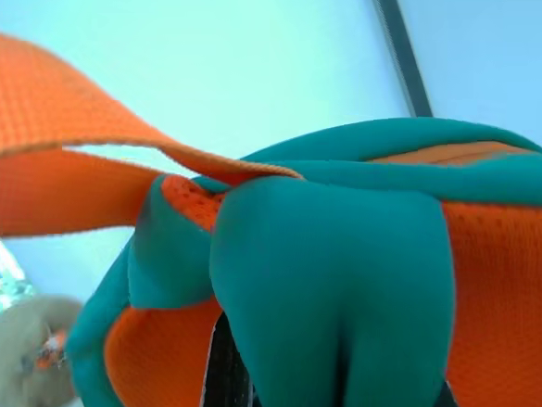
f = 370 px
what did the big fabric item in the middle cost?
Can't tell from a photo.
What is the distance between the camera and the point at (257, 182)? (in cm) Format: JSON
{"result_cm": 6.6}
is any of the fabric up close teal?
Yes, a lot of the fabric up close is teal.
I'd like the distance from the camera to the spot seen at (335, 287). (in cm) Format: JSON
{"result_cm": 5.6}
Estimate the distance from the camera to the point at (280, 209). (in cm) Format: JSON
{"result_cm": 6.0}
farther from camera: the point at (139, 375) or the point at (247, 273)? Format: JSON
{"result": "point at (139, 375)"}
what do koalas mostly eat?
Koalas mostly eat eucalyptus leaves.
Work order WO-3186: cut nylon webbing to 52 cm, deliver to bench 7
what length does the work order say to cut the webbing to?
The work order says to cut it to 52 cm.
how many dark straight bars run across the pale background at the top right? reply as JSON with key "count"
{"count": 1}
